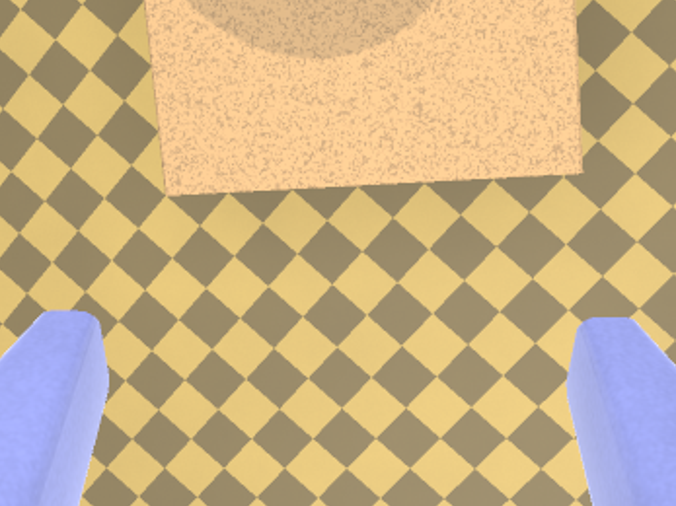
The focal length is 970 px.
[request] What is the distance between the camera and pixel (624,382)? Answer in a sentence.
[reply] I'd estimate 111 mm.
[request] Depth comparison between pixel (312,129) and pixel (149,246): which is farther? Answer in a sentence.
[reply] It's pixel (149,246).
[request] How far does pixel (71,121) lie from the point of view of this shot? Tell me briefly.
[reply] 300 mm, roughly.
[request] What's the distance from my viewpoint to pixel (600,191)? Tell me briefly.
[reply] Roughly 281 mm from the viewpoint.
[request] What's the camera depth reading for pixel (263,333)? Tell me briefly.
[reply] About 308 mm.
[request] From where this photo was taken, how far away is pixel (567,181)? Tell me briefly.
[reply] Somewhere near 282 mm.
